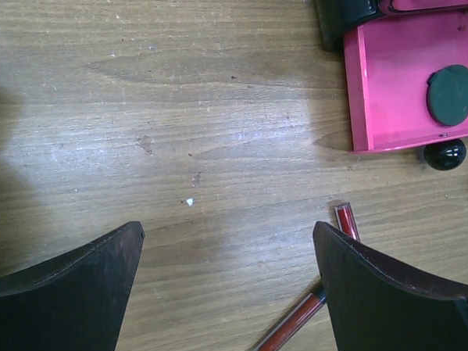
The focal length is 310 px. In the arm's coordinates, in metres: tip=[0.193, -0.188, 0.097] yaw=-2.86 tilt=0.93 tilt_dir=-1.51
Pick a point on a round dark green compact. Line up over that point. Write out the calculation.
Round dark green compact: pixel (452, 87)
Spot straight below the gripper: (201, 218)
Offset right in the picture ≈ 0.219 m
Offset up in the picture ≈ 0.112 m
Picture right, in the arm's axes = (cos(yaw), sin(yaw)) = (cos(-2.86), sin(-2.86)) = (-0.961, -0.278)
Picture up, in the arm's axes = (-sin(yaw), cos(yaw)) = (0.278, -0.961)
Move = offset right × picture right + offset up × picture up = 0.219 × (-0.961, -0.278) + 0.112 × (0.278, -0.961) = (-0.179, -0.169) m
Goal = tip + move = (0.193, -0.188) + (-0.179, -0.169) = (0.014, -0.357) m
Distance to move = √((-0.179)² + (-0.169)²) = 0.246 m
Lined up to begin with (within 0.02 m)? 0.246 ≥ 0.02, so no
